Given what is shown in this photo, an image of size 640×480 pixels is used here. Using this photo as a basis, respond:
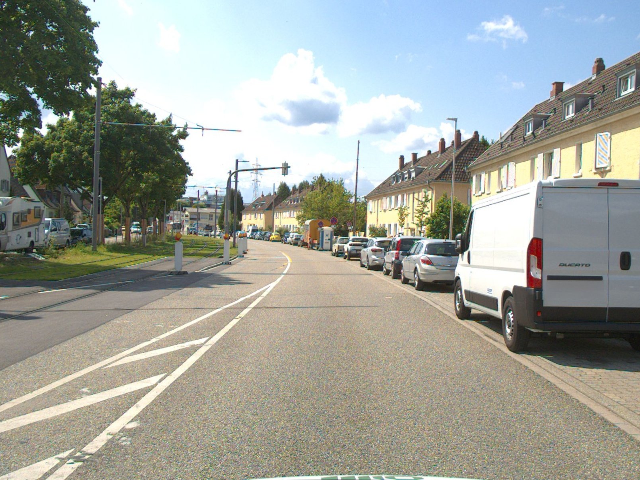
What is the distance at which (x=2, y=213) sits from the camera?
3076 centimetres

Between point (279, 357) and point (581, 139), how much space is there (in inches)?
957

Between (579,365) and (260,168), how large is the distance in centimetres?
3510

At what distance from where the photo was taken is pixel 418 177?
63697 mm

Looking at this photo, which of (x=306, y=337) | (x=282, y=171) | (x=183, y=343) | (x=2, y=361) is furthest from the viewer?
(x=282, y=171)

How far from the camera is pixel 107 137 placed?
4578 centimetres

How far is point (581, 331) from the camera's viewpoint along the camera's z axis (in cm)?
880

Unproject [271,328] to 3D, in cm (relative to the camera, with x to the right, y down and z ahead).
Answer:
(-78, 134, 1034)

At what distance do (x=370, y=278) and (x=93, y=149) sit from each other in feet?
94.4

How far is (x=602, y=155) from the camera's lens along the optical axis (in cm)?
2591

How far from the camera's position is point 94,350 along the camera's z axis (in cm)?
841

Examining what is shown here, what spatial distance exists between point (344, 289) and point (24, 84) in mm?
14689

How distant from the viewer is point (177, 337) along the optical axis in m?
9.38

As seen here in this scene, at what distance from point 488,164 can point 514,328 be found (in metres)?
34.8

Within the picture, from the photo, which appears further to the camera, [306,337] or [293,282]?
[293,282]

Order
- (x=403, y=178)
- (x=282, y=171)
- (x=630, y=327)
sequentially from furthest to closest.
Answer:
(x=403, y=178), (x=282, y=171), (x=630, y=327)

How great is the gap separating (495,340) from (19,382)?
620cm

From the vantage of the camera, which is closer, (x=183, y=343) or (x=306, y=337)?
(x=183, y=343)

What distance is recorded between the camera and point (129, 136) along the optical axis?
47.0 metres

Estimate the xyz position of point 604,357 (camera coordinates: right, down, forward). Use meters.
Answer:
(3.57, 1.40, 8.03)

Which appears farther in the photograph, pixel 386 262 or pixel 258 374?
pixel 386 262

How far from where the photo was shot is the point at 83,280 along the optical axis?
1991cm

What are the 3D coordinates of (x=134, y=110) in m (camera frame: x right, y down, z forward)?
(-13.61, -9.08, 47.70)
